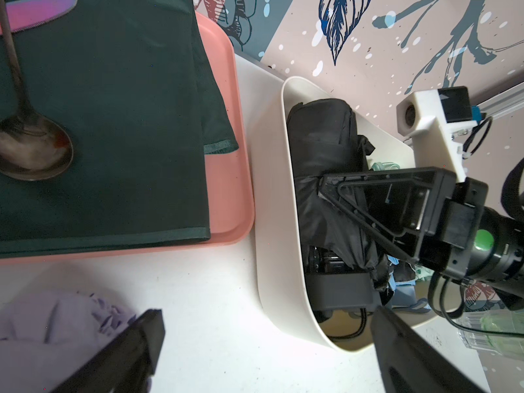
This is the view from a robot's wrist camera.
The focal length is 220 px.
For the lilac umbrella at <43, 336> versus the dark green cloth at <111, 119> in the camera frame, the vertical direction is down.
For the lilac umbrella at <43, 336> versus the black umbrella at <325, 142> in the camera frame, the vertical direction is down.
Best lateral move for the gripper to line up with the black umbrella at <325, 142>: right.
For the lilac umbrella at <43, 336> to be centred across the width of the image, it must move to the right.
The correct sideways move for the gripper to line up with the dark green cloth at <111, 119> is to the left.
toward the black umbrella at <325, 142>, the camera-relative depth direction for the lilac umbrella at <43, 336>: farther
